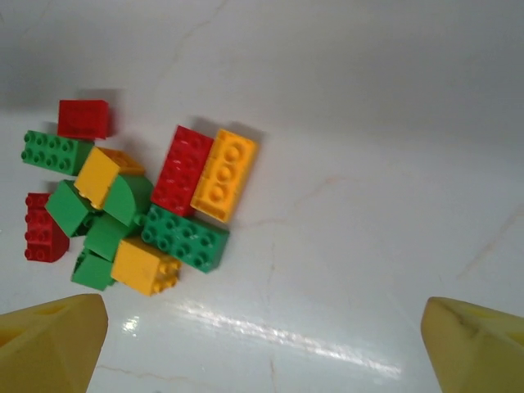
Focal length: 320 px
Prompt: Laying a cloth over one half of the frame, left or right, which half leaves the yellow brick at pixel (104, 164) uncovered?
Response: right

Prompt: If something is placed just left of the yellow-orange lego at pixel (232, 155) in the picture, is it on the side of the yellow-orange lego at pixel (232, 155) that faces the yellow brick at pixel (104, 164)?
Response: yes

